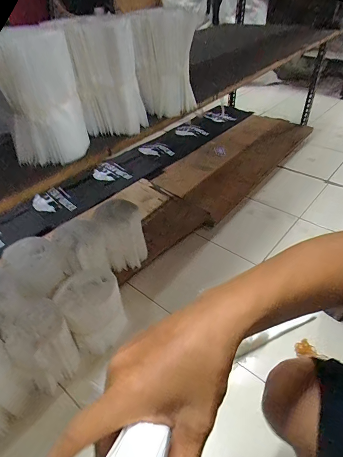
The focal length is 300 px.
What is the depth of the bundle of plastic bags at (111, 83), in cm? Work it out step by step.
Opposite edges: (95, 16), (117, 135)
Actual size ≈ 21.3 cm
Apparent size = √((117 − 95)² + (135 − 16)²) = 121 px
Depth = focal length × actual size / apparent size = 300 × 21.3 / 121 = 52.8 cm
